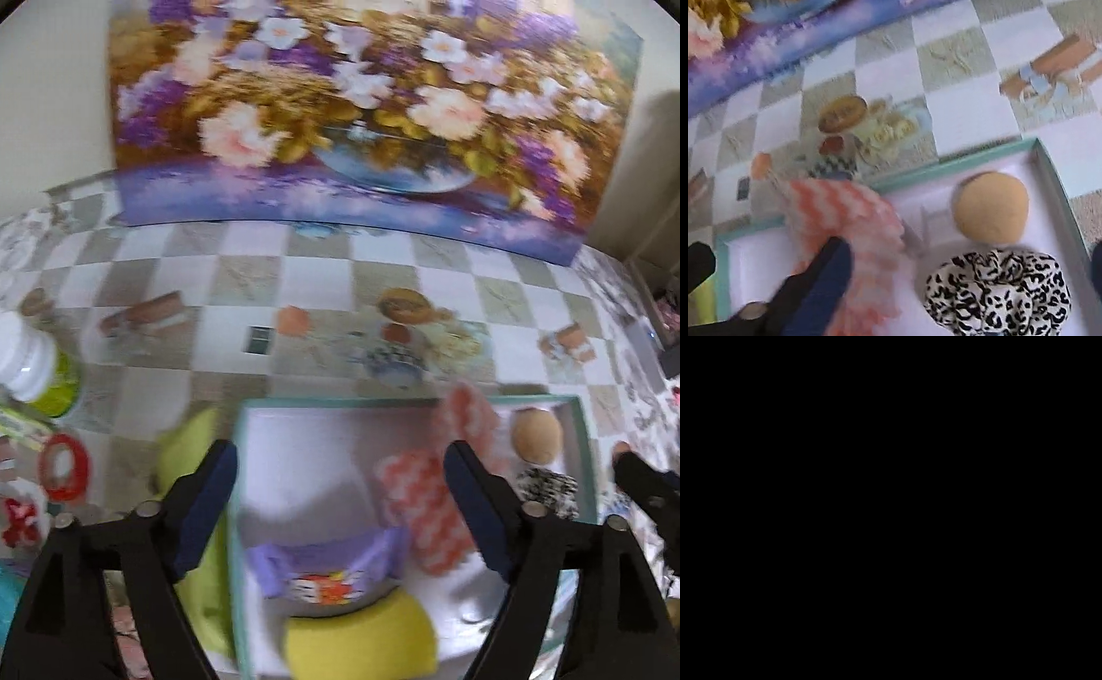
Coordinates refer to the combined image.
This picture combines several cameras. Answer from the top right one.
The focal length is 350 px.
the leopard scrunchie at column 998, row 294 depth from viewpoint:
17.1 centimetres.
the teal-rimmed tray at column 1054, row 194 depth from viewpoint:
20.6 centimetres.
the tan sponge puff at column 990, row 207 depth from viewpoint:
21.5 centimetres.
